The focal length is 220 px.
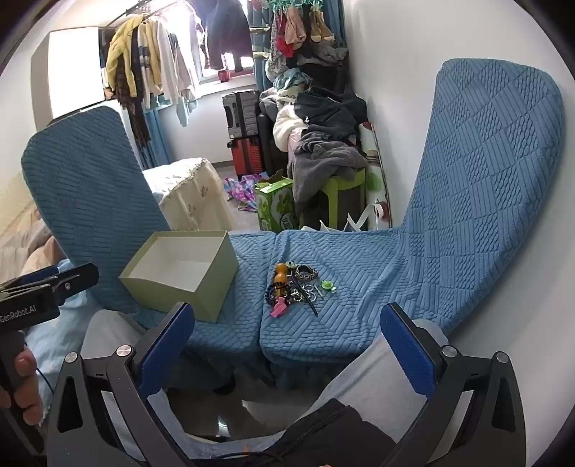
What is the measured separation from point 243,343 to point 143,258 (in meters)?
0.350

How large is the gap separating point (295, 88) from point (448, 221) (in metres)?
1.462

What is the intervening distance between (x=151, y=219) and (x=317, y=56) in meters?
1.484

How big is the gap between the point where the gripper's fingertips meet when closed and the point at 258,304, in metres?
0.342

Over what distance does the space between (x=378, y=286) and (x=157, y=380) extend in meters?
0.478

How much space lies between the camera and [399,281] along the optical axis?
0.469 m

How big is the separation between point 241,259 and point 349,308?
11.85 inches

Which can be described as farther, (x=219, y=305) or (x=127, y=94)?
(x=127, y=94)

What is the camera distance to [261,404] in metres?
0.599

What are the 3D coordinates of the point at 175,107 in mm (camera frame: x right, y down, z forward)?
(-1297, -1548, 2014)

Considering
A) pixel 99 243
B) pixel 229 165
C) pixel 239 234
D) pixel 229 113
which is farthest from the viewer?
pixel 229 165

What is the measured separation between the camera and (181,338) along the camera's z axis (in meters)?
0.092

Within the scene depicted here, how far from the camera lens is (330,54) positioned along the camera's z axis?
3.697 feet

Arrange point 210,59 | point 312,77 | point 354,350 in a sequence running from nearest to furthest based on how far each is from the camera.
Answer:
point 354,350, point 210,59, point 312,77

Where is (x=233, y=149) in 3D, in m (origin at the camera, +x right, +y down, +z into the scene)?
(-0.453, -0.781, 1.763)

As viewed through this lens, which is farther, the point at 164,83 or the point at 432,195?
the point at 164,83

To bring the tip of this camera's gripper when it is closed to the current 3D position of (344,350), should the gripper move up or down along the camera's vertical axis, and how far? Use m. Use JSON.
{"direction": "down", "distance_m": 0.168}

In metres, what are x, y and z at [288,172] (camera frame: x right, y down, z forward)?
(0.016, -0.359, 1.150)

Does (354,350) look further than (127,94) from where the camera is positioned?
No

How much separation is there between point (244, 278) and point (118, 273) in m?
0.339

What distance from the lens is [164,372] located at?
0.072 m

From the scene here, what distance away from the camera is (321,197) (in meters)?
1.032

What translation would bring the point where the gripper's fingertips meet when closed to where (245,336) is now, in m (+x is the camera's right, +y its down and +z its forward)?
(-0.078, 0.151, 0.267)

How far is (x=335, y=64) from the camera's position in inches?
48.66

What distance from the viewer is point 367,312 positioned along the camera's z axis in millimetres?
417

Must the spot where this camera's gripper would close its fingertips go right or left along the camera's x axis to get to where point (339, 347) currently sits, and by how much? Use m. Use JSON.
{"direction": "right", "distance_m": 0.097}

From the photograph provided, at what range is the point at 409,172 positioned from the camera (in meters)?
0.675
